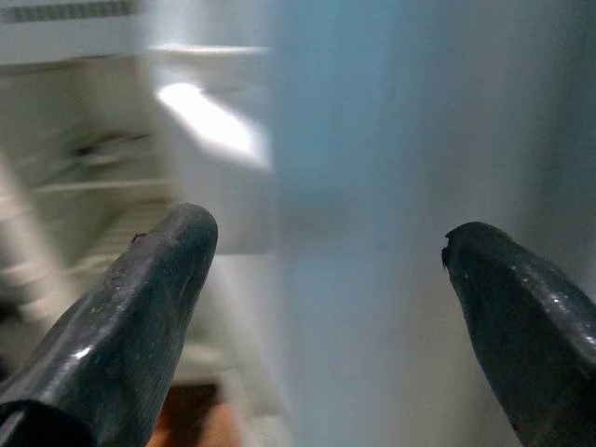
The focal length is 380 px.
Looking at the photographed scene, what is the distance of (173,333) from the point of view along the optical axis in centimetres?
7.5

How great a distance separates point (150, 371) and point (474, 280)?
7.0 cm

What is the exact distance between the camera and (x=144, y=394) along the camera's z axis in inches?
2.60

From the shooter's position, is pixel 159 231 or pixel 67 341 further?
pixel 159 231

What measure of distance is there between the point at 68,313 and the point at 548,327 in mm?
79

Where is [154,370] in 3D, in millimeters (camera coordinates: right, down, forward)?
(-26, 27, 68)

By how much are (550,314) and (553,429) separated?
21mm

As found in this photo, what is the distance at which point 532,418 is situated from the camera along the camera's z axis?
0.228 feet

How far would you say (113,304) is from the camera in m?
0.060

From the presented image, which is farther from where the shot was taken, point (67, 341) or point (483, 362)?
point (483, 362)

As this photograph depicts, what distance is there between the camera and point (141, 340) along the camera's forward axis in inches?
2.48

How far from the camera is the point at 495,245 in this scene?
0.081 m

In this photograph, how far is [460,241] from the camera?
0.093 metres

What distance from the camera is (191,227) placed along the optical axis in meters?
0.086

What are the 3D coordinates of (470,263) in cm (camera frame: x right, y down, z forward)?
(4.0, 1.0, 8.7)

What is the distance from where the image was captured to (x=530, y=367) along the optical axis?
0.068 meters

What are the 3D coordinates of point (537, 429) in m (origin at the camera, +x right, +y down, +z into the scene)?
(0.044, 0.039, 0.069)

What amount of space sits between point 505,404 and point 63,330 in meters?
0.082

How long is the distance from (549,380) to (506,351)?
11mm
